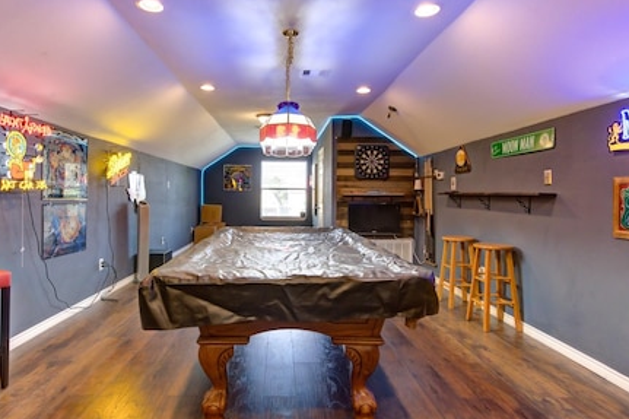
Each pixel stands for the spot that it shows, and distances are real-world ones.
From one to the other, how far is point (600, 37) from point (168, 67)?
11.5 feet

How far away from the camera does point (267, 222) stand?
33.3 ft

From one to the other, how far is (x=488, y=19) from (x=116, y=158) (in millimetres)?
4141

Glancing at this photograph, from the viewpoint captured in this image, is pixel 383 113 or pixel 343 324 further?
pixel 383 113

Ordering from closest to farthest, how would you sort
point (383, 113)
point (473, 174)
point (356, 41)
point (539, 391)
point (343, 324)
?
1. point (343, 324)
2. point (539, 391)
3. point (356, 41)
4. point (473, 174)
5. point (383, 113)

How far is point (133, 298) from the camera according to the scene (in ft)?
14.9

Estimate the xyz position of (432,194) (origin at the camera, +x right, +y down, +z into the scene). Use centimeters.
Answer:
(172, -23, 588)

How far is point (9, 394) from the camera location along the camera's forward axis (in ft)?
7.51

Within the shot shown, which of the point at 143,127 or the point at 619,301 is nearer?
the point at 619,301

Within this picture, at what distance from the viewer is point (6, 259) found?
2888 mm

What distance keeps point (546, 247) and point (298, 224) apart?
7.20 m

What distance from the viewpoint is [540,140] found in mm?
3599

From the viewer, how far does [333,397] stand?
8.17ft

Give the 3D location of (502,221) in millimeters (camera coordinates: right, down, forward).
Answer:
(1935, 110, 4218)

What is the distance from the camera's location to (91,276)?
427 centimetres

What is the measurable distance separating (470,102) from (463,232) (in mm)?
1751

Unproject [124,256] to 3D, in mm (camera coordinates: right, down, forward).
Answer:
(-2659, 646, 5151)

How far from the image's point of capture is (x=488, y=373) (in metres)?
2.93

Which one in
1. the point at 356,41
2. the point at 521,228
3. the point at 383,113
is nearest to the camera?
the point at 356,41

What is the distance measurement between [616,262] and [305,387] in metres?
2.32

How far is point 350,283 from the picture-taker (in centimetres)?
201

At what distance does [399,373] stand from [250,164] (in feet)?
25.7
